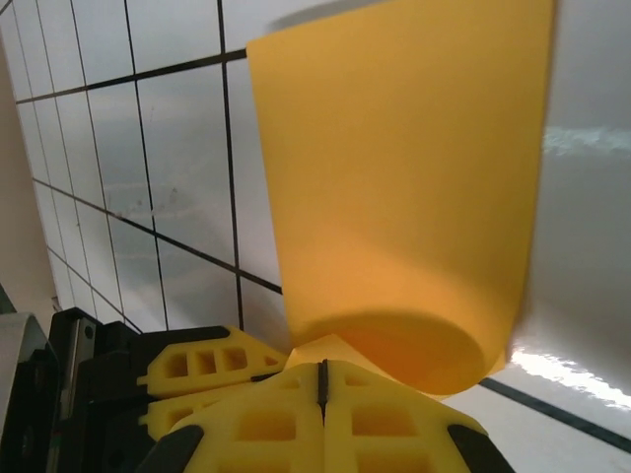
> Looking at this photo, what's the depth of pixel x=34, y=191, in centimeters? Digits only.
56.9
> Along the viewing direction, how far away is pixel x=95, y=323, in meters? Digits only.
0.182
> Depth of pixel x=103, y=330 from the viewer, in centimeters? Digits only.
18.6
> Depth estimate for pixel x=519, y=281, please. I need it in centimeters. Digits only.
10.0
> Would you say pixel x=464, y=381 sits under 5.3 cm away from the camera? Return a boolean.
False
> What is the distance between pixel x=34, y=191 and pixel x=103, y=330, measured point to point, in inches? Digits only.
20.0
